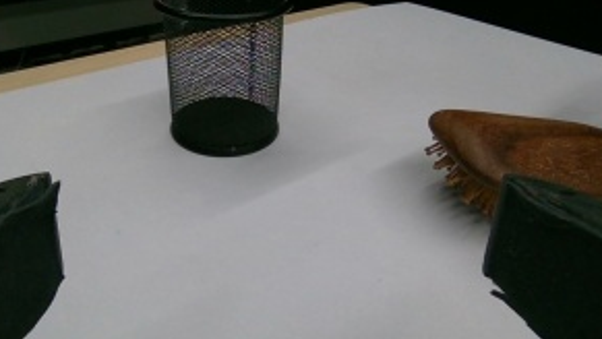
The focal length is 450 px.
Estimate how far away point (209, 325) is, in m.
0.206
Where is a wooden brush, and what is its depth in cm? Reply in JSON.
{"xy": [491, 143], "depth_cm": 24.4}
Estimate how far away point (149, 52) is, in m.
0.532
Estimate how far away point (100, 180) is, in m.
0.294
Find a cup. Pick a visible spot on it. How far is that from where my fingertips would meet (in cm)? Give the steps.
Where the fingertips would meet: at (284, 215), depth ≈ 11.2 cm
Cup: at (230, 83), depth ≈ 28.6 cm
Ahead = object depth - fingertip depth = 28.6 - 11.2 = 17.4 cm
Right of the fingertips ≈ -1.8 cm
Down from the fingertips ≈ -7.4 cm
Straight-line distance = √(ahead² + right² + down²) = √(17.4² + (-1.8)² + (-7.4)²) = 19.0 cm
